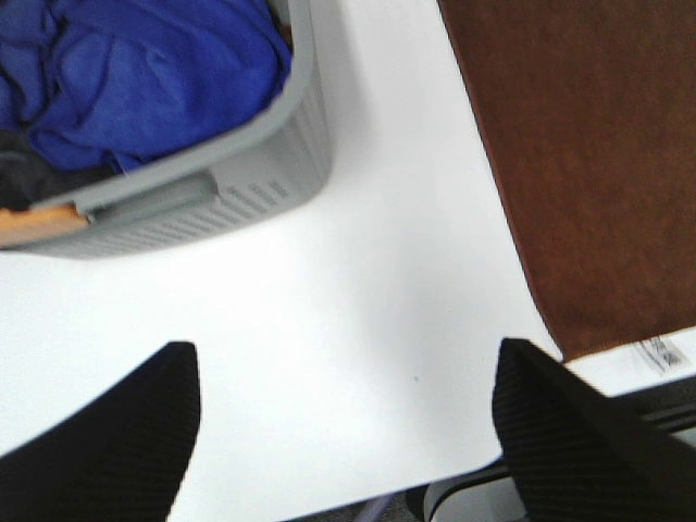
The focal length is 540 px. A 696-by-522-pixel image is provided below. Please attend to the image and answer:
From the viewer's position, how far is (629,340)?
38.6cm

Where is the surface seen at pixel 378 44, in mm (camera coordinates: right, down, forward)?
(27, -160, 445)

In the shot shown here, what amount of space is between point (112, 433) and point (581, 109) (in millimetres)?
423

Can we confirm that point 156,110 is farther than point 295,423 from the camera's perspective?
No

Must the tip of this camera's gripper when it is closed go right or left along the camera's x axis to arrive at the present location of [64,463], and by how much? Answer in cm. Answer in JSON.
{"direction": "left", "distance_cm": 3.7}

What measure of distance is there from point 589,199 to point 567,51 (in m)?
0.121

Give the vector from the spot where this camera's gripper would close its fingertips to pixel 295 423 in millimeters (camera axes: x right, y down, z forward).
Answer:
(-37, 105, 275)

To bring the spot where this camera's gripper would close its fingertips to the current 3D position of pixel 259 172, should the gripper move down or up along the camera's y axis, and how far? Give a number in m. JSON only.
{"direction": "up", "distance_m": 0.066}

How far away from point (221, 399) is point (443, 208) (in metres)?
0.222

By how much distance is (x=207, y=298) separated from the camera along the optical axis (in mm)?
418

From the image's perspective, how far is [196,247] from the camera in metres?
0.426

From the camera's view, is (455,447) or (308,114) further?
(455,447)

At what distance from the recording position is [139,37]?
0.352 m

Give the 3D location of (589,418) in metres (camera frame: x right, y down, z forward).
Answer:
(0.038, 0.028, 0.084)

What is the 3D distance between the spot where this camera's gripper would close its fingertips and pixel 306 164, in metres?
0.227

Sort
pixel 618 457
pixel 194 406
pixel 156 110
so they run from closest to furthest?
pixel 618 457 → pixel 194 406 → pixel 156 110

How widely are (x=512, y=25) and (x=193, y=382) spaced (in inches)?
16.38

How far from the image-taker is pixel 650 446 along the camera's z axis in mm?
77

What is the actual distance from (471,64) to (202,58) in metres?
0.211

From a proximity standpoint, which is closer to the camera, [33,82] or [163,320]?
[33,82]

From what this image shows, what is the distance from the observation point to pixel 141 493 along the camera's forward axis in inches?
3.52

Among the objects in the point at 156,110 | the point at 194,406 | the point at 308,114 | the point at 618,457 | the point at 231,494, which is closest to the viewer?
the point at 618,457

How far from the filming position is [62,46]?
364mm

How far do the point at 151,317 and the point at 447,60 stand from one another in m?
0.311

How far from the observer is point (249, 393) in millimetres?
403

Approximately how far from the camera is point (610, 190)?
0.407 m

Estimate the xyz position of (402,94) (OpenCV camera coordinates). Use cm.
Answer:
(4.6, -11.6, 43.5)
